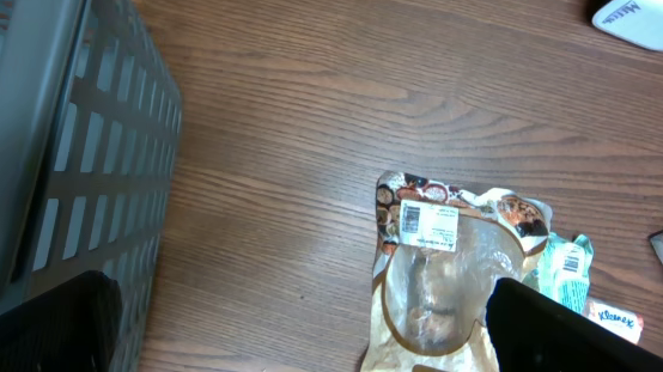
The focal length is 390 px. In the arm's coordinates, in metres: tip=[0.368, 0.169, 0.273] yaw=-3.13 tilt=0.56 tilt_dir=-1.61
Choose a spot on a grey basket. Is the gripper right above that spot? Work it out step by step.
Grey basket: at (50, 110)
Spot straight below the gripper: (290, 223)
Offset right in the picture ≈ -0.070 m
Offset up in the picture ≈ 0.048 m
Picture right, in the arm's axes = (cos(yaw), sin(yaw)) = (cos(-3.13), sin(-3.13)) = (-1.000, -0.012)
Picture up, in the arm's axes = (-sin(yaw), cos(yaw)) = (0.012, -1.000)
Move = offset right · picture right + offset up · picture up = -0.070 · (-1.000, -0.012) + 0.048 · (0.012, -1.000) = (0.071, -0.047) m
New position = tip + move = (0.368, 0.169) + (0.071, -0.047) = (0.439, 0.122) m
Distance to move = √(0.071² + (-0.047)²) = 0.085 m
Lined up (within 0.02 m)? 0.085 ≥ 0.02, so no
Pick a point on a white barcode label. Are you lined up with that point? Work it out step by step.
White barcode label: at (427, 220)
Spot straight below the gripper: (290, 223)
Offset right in the picture ≈ 0.120 m
Offset up in the picture ≈ 0.006 m
Picture right, in the arm's axes = (cos(yaw), sin(yaw)) = (cos(-3.13), sin(-3.13)) = (-1.000, -0.012)
Picture up, in the arm's axes = (-sin(yaw), cos(yaw)) = (0.012, -1.000)
Move = offset right · picture right + offset up · picture up = 0.120 · (-1.000, -0.012) + 0.006 · (0.012, -1.000) = (-0.120, -0.007) m
New position = tip + move = (0.368, 0.169) + (-0.120, -0.007) = (0.248, 0.162) m
Distance to move = √((-0.120)² + (-0.007)²) = 0.120 m
Lined up (within 0.02 m)? 0.120 ≥ 0.02, so no
